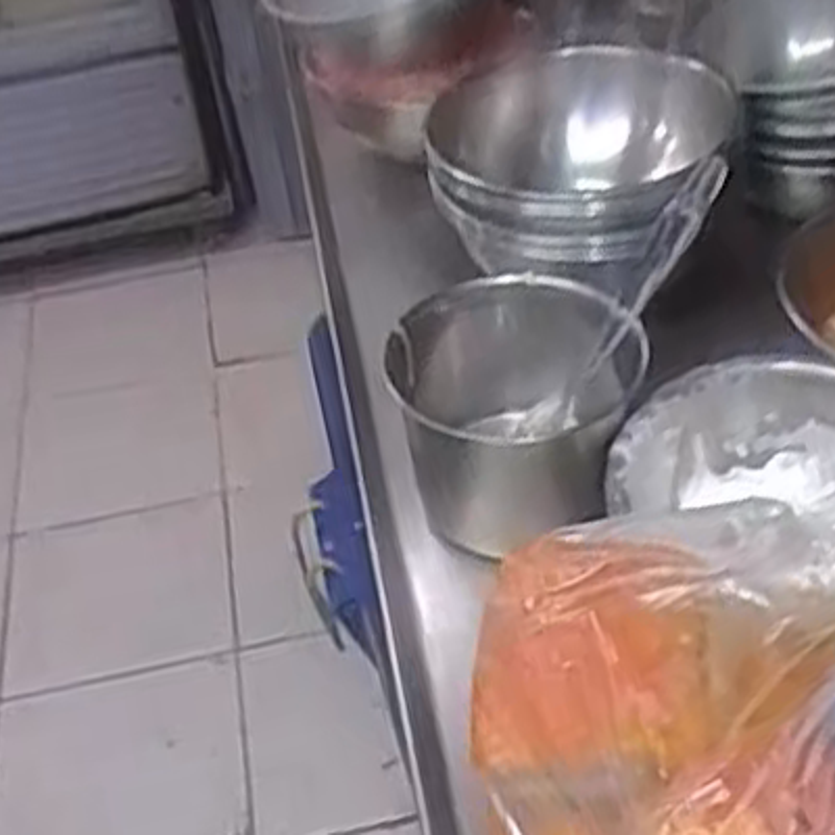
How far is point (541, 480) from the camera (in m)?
0.61
